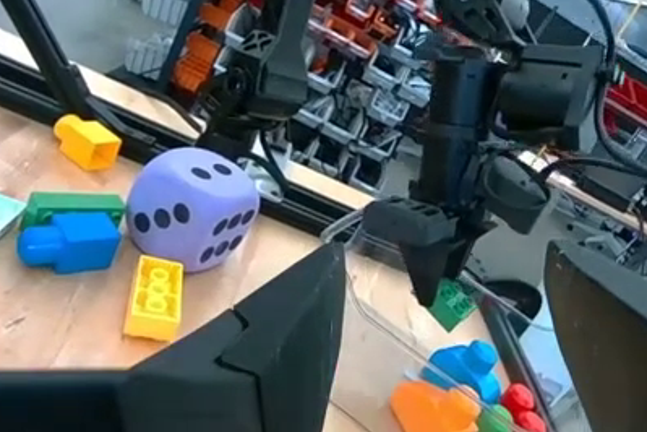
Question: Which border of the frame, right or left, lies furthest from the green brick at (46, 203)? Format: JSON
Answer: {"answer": "right"}

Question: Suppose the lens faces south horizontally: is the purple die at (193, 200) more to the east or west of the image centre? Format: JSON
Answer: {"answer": "east"}

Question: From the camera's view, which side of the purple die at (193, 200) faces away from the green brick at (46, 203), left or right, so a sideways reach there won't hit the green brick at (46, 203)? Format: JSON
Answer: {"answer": "right"}

